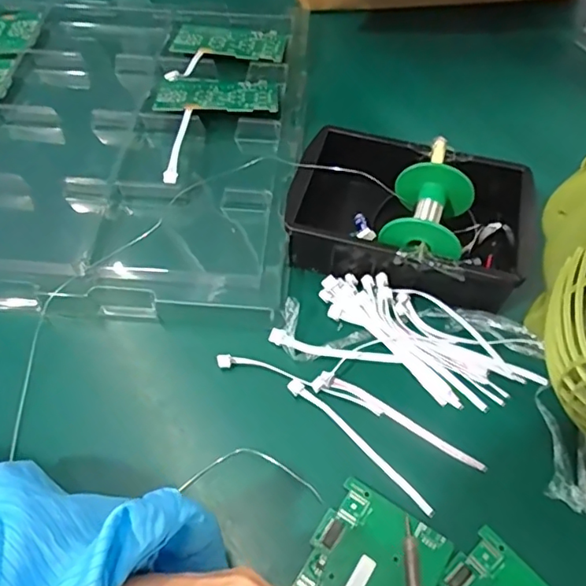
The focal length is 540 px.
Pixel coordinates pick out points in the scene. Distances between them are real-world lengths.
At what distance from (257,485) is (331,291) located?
16.9cm

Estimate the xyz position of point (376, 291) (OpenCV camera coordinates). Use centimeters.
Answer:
(7.2, -0.1, 46.4)

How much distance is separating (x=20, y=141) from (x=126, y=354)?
29.7cm

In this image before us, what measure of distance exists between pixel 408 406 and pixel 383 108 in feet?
1.260

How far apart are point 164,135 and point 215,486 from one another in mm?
389

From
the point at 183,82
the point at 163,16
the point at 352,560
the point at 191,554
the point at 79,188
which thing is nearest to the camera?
the point at 191,554

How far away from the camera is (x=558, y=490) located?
0.391m

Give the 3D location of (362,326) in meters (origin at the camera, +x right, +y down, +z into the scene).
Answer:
(0.059, 0.028, 0.460)

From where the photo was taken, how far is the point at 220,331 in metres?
0.451

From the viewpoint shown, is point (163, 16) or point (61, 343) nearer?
point (61, 343)

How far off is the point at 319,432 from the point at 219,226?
9.89 inches

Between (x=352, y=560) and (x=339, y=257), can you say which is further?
(x=339, y=257)

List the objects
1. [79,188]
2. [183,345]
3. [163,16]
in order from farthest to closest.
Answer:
[163,16], [79,188], [183,345]

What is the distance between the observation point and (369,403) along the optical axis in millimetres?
424

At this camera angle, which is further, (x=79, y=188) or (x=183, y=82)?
(x=183, y=82)

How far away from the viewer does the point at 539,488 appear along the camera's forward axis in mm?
393

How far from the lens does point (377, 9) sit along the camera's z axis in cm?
71.5

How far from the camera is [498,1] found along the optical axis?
2.391 feet

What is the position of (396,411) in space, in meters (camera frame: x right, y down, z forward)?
(0.080, 0.092, 0.421)

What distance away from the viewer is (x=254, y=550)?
1.208ft

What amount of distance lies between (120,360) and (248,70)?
380mm

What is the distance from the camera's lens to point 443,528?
1.226 ft

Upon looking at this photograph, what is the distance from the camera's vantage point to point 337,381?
430mm
